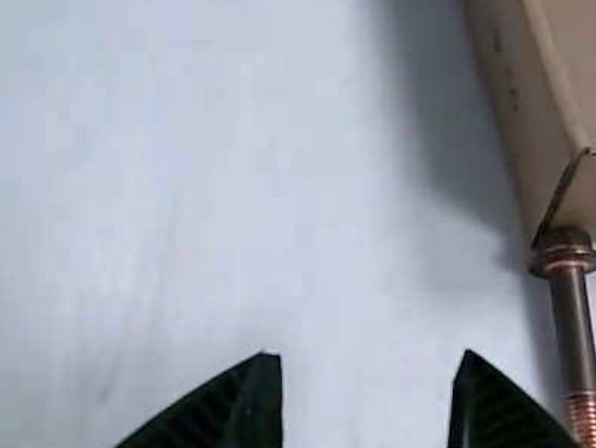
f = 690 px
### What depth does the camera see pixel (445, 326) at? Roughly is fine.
21 cm

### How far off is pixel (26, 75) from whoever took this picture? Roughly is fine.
28 cm

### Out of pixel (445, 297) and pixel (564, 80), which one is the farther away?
pixel (445, 297)

